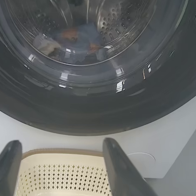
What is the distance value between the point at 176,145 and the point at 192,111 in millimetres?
106

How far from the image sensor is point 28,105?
35.1 centimetres

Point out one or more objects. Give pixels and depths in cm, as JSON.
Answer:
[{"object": "washing machine door", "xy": [89, 100], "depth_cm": 37.4}]

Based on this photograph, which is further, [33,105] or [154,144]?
[154,144]

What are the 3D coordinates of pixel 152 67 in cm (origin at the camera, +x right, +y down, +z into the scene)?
(9.1, -5.1, 36.5)

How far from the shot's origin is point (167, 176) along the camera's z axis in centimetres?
62.9

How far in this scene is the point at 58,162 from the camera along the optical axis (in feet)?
1.563

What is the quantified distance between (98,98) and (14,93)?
149 mm

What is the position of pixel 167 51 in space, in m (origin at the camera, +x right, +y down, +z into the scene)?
(0.111, -0.074, 0.350)

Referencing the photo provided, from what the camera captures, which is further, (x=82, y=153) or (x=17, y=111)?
(x=82, y=153)

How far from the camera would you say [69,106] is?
0.369 m

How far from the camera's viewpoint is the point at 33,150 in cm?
44.9

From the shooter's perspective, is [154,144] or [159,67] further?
[154,144]

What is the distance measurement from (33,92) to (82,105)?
0.305 feet

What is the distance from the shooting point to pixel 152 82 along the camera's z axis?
366 mm

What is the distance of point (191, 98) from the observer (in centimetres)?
36.9

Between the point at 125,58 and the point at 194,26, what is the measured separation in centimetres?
11.5

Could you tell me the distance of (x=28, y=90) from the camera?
345 mm
